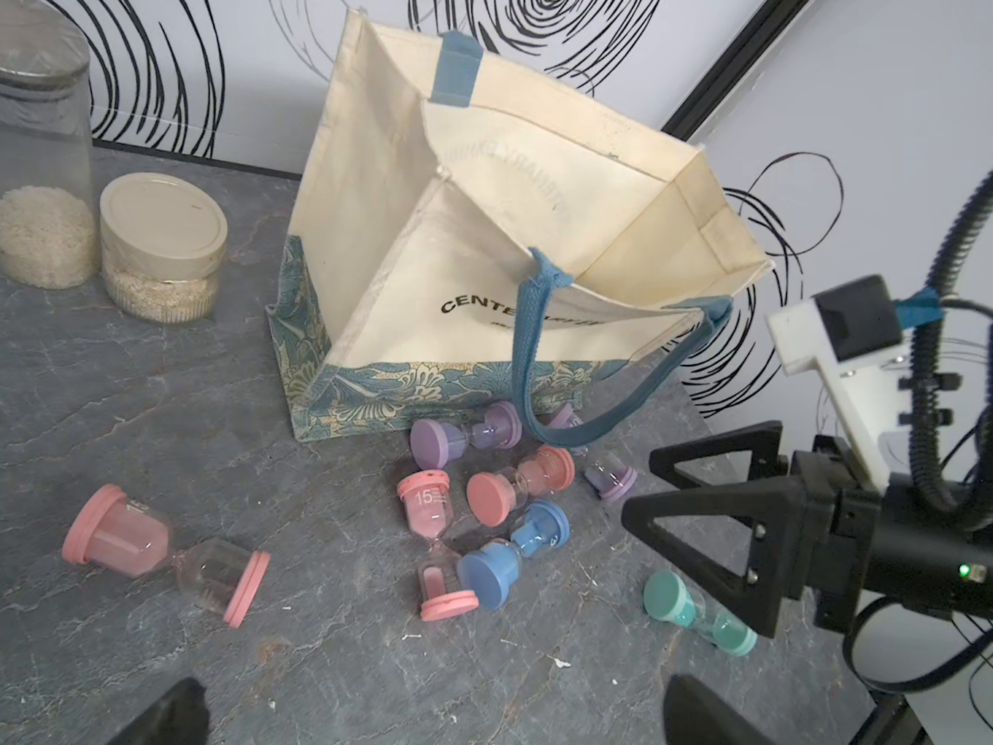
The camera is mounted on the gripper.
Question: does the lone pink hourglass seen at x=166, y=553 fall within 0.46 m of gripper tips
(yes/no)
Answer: yes

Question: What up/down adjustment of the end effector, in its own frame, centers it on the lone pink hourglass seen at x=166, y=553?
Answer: down: 0.124 m

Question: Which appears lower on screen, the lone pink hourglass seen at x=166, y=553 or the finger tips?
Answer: the finger tips

